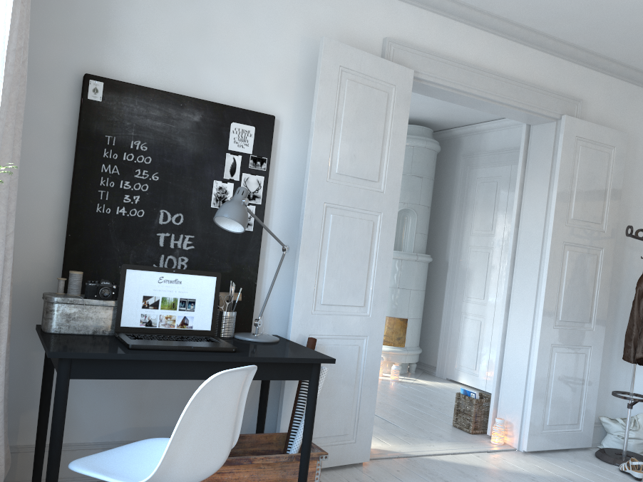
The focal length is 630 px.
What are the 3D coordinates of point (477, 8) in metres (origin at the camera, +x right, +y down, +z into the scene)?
(0.95, -1.42, 3.91)

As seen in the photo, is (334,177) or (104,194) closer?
(104,194)

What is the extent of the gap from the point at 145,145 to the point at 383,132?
4.36 feet

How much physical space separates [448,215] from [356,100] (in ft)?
13.1

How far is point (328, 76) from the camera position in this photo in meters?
3.38

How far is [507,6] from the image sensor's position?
3.83m

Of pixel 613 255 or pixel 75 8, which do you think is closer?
pixel 75 8

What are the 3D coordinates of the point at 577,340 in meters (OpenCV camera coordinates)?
(1.82, 0.71, 4.46)

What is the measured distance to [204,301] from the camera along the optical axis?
9.45ft

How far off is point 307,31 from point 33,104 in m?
1.46

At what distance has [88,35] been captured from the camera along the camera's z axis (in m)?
2.98

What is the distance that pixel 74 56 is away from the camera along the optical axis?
9.71ft

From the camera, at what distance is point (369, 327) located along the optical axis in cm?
364

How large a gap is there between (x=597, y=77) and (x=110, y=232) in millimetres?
3559

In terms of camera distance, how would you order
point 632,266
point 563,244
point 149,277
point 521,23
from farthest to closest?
point 632,266
point 563,244
point 521,23
point 149,277

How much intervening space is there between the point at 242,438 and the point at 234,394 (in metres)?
1.15

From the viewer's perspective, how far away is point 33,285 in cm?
290

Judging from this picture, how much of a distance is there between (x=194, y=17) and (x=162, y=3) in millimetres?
160

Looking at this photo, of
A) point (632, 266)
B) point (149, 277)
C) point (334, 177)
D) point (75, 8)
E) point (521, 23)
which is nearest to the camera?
point (149, 277)

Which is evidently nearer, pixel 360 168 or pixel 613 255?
pixel 360 168

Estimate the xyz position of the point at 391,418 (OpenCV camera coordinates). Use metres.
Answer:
(0.54, 1.38, 4.84)

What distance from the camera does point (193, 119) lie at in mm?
3167

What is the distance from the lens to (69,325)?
2.63 metres
